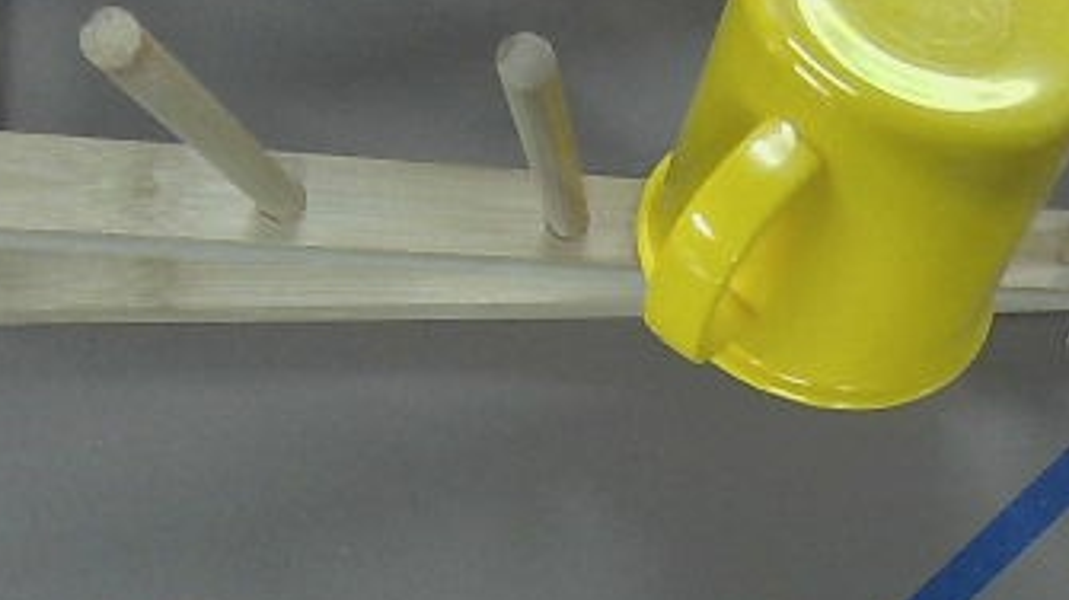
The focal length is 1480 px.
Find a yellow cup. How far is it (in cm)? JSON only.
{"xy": [901, 90], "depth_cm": 23.6}
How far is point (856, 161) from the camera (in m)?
0.240
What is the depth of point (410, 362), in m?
0.349
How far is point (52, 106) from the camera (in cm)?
35.8
